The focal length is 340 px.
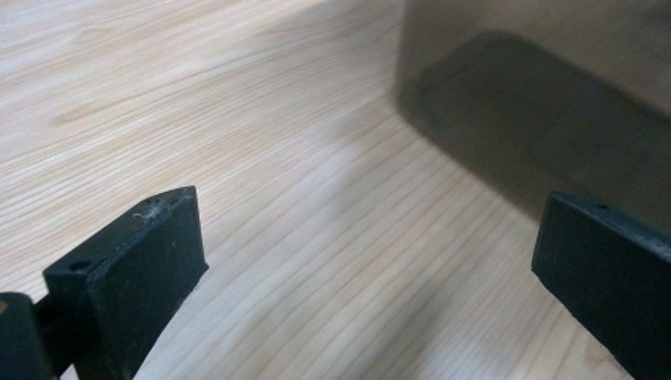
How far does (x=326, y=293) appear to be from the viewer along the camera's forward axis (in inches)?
5.07

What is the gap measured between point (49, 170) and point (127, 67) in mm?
71

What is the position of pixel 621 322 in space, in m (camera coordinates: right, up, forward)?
(0.056, -0.026, 0.067)

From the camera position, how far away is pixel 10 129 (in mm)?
159

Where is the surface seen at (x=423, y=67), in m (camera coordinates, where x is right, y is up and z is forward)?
(0.053, 0.074, 0.206)

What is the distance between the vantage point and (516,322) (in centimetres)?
12.8

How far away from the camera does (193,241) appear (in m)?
0.081

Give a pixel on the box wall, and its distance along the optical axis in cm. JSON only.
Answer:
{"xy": [545, 103], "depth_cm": 19.6}

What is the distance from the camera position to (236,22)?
0.216m

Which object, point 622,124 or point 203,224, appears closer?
point 203,224

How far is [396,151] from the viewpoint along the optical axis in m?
0.169

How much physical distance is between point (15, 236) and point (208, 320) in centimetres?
8.4

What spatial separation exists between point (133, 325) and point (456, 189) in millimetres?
136

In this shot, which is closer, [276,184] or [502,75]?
[276,184]

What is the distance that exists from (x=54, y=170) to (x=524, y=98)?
241 millimetres

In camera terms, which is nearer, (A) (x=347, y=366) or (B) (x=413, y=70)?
(A) (x=347, y=366)

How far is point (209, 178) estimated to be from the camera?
15.3 cm

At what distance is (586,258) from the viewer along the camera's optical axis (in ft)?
0.240
